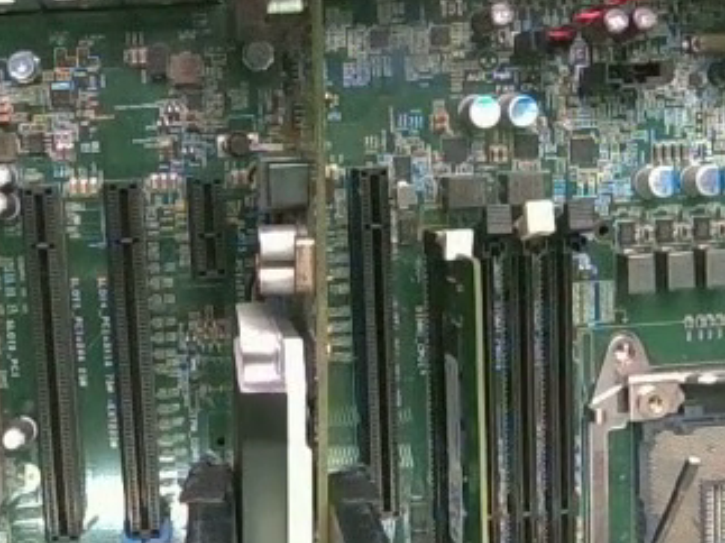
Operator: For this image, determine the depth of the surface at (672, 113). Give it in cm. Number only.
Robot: 24.2
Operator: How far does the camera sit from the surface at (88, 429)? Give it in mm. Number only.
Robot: 224
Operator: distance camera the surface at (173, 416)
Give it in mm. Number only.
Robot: 227
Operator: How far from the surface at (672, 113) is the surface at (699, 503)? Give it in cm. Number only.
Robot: 10.6
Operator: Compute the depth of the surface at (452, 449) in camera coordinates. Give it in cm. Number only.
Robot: 23.8
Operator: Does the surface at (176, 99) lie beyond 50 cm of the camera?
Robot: no
